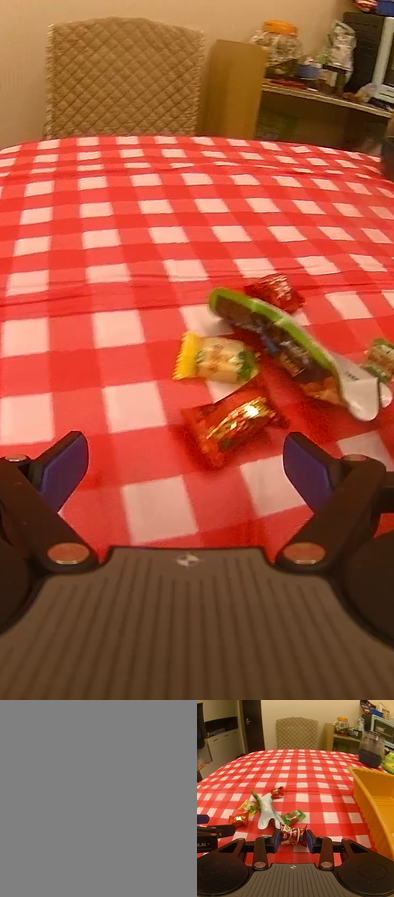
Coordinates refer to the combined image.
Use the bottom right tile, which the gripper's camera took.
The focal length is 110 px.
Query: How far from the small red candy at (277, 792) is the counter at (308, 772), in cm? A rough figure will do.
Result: About 14 cm.
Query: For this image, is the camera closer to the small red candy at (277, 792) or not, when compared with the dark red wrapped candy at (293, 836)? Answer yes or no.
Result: No.
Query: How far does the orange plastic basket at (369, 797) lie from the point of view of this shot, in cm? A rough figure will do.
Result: Somewhere near 15 cm.
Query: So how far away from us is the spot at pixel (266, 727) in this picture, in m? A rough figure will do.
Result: Approximately 1.14 m.
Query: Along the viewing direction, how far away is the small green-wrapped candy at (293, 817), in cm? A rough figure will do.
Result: 19 cm or so.
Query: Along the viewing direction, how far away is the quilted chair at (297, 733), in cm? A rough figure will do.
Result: Somewhere near 99 cm.
